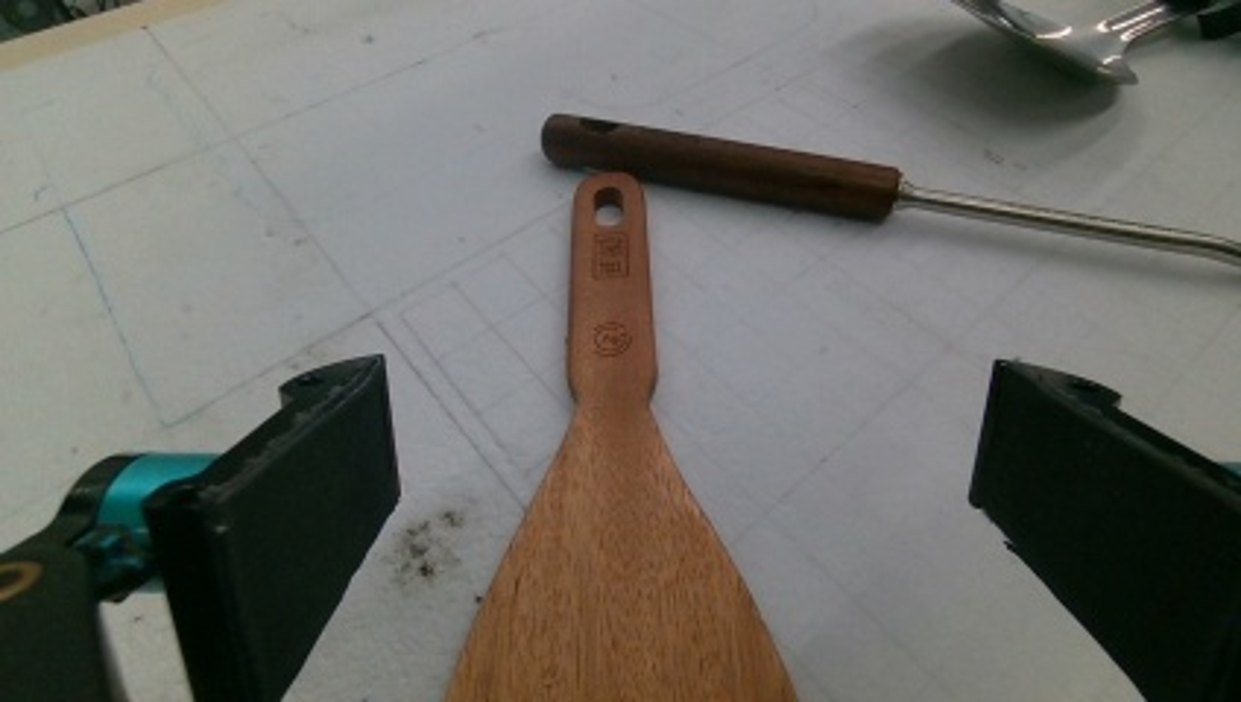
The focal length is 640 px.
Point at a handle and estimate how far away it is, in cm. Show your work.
Location: (803, 182)
Edges: (541, 138), (896, 196)
Size in the image = √((896 − 541)² + (196 − 138)²) = 360 px
Real size ≈ 12.6 cm
Distance from the camera = focal length × real size / size in the image = 640 × 12.6 / 360 = 22.4 cm
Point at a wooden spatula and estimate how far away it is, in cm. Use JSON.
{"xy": [619, 615], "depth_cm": 13.5}
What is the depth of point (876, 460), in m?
0.163
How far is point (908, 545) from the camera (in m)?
0.149
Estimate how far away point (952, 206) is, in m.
0.211
